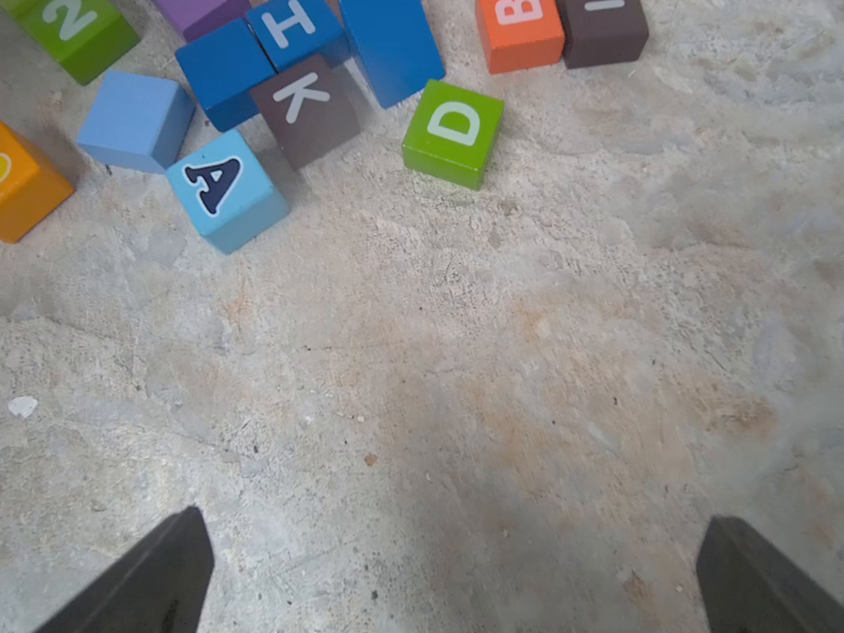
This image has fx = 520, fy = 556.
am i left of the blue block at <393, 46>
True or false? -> false
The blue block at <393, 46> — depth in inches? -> Measured from the camera, the blue block at <393, 46> is 8 in away.
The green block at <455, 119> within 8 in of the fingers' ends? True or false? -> true
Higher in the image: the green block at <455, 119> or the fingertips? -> The green block at <455, 119> is higher in the image.
